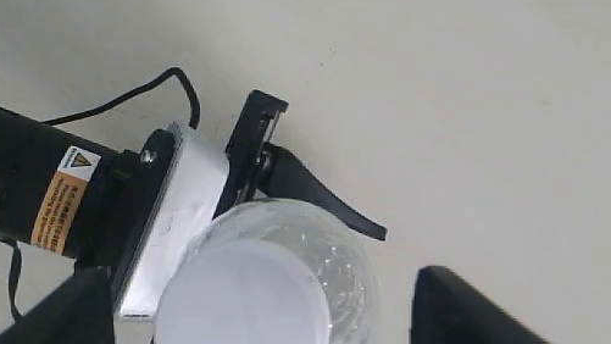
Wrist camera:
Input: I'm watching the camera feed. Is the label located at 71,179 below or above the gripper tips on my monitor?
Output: Above.
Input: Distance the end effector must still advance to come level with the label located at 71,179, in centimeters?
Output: 14.6 centimeters.
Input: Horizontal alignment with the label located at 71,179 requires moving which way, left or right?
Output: Left.
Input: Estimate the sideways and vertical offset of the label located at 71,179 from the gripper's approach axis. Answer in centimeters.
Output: 8.3 centimeters to the left / 3.3 centimeters down.
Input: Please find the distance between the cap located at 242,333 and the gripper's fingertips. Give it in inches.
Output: 0.3 inches.
